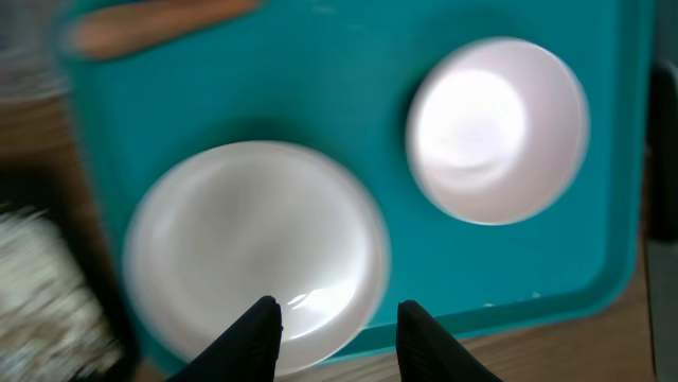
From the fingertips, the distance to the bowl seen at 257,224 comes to 18.0 cm.
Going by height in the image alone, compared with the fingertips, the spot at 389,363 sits lower.
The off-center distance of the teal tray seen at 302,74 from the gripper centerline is 2.7 cm left.
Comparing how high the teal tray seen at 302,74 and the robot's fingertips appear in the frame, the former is higher.
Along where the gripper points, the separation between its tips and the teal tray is 18.8 cm.
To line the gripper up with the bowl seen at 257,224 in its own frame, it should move 6.2 cm left and 6.6 cm down.
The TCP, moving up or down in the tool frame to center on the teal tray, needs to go 3.9 cm up.
